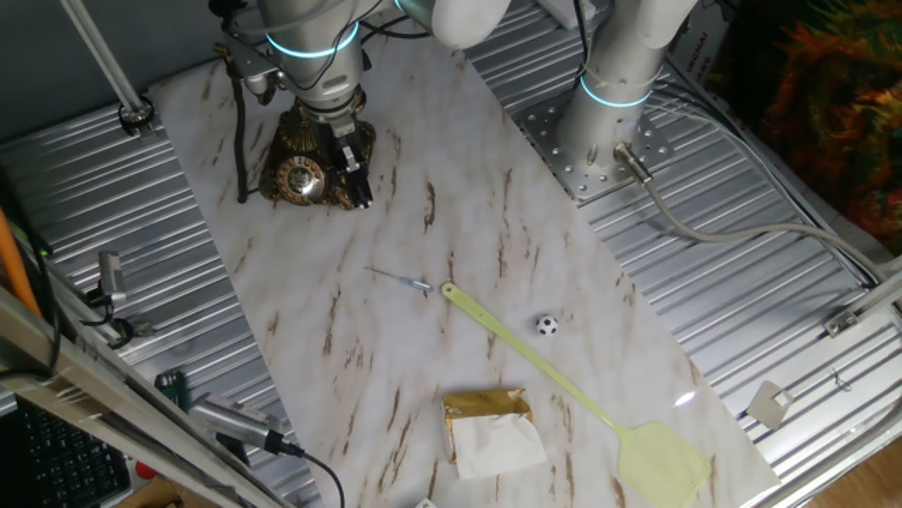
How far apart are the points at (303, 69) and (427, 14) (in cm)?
16.0
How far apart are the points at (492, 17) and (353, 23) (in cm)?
15.1
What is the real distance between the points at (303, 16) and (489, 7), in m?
0.183
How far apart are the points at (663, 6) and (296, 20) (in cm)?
51.6
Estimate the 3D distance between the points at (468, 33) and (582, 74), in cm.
50.7
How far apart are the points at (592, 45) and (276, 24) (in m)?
0.564
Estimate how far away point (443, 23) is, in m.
0.627
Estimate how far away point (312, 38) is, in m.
0.665
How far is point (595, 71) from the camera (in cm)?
105.3
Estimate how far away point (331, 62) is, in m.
0.707
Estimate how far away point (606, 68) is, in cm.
102.9
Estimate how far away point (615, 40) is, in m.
0.984
